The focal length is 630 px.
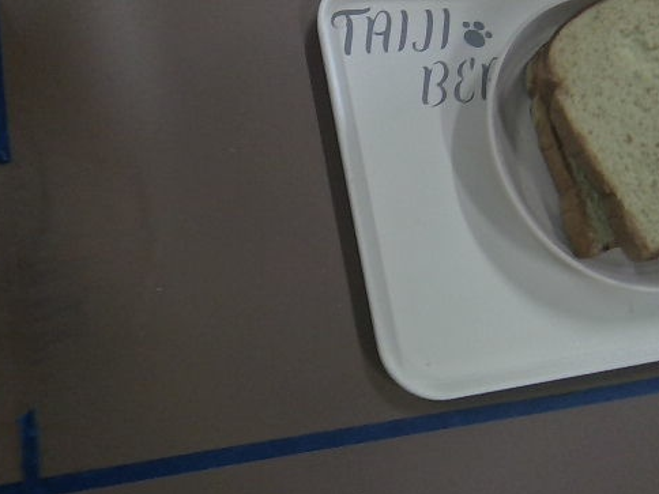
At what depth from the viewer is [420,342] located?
36.8cm

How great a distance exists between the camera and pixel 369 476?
350 mm

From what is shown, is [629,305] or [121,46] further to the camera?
[629,305]

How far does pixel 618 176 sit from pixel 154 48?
0.910 ft

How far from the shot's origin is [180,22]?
38.3 centimetres

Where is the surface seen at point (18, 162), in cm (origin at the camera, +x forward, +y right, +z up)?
(34.6, -17.2, 4.7)

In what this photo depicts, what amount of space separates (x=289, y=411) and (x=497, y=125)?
0.220m

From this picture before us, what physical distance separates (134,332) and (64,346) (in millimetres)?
36

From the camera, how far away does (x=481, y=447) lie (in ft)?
1.204

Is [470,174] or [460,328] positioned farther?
[470,174]

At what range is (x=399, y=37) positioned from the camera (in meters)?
0.411

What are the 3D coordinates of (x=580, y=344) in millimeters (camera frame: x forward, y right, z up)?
(390, 153, -60)

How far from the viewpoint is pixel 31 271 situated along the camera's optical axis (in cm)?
33.5

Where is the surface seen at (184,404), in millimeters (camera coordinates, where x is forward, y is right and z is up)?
(338, -78, -85)

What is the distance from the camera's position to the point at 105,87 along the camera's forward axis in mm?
365

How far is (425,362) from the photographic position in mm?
366

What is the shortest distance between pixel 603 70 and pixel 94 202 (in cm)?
29.7

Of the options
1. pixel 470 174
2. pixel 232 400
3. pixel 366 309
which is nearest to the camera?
pixel 232 400

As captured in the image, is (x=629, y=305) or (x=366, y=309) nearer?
(x=366, y=309)

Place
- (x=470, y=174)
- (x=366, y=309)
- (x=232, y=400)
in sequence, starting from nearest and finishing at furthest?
1. (x=232, y=400)
2. (x=366, y=309)
3. (x=470, y=174)

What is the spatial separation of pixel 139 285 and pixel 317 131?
14.0cm

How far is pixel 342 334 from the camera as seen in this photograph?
1.193 feet

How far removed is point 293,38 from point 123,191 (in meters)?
0.142
